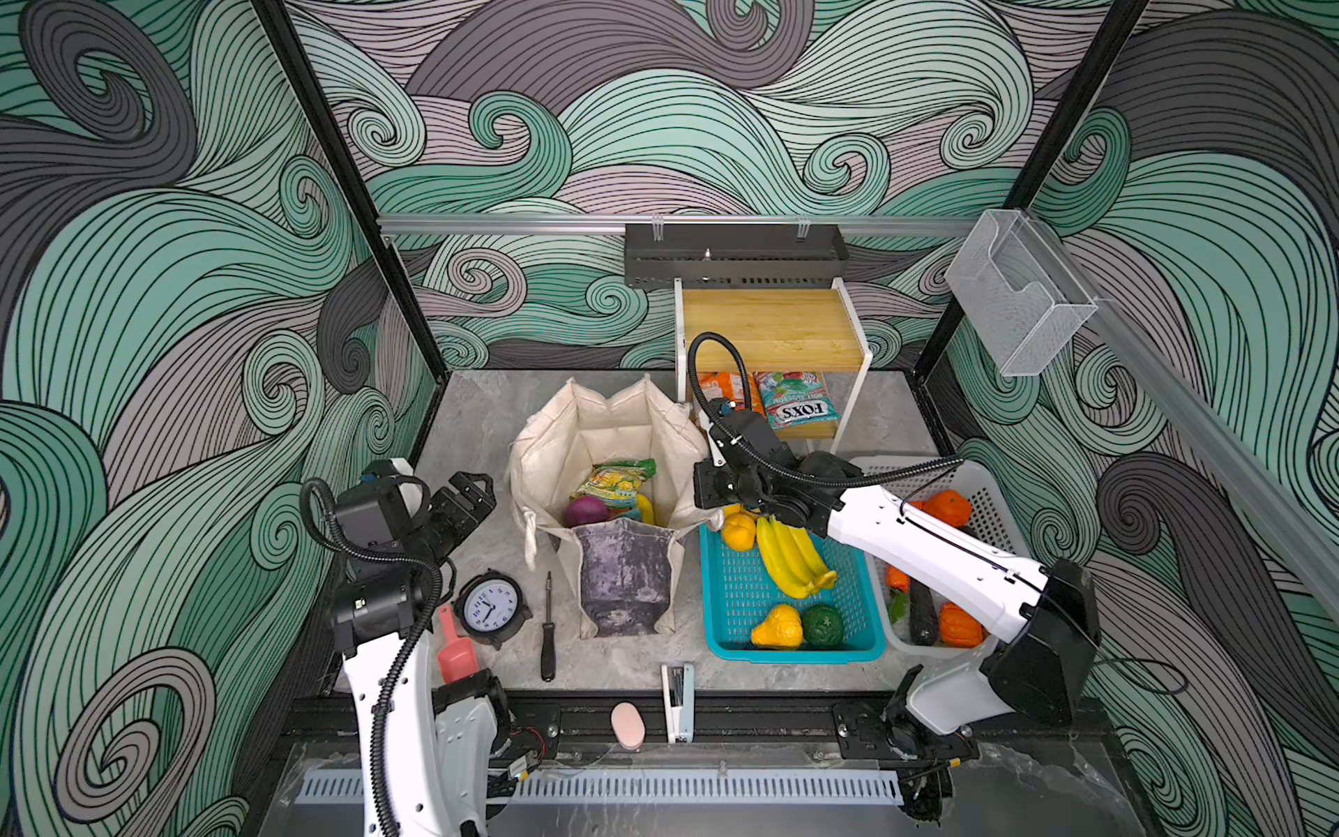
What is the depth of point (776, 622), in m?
0.800
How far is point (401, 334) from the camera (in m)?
1.108
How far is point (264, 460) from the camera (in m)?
0.732
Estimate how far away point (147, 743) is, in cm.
56.2
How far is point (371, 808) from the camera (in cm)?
38.9
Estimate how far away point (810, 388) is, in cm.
95.4
